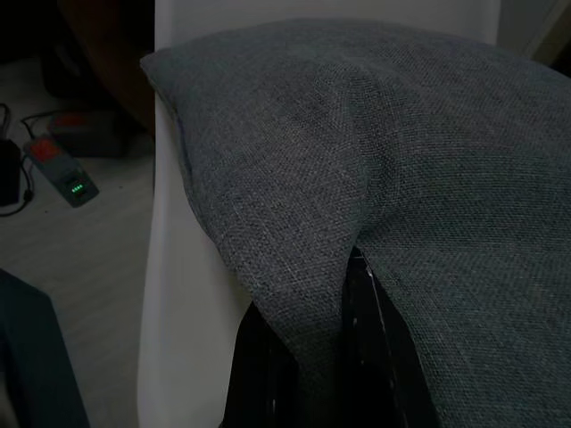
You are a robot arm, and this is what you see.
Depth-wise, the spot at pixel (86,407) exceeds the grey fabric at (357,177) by 651 mm.
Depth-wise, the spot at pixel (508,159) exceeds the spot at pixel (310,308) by 45 mm.
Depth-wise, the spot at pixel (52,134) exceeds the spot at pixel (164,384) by 608 mm.
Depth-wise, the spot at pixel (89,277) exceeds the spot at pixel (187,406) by 542 mm.
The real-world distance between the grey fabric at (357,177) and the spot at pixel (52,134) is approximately 1087 mm.
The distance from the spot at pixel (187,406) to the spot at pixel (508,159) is 342 mm.
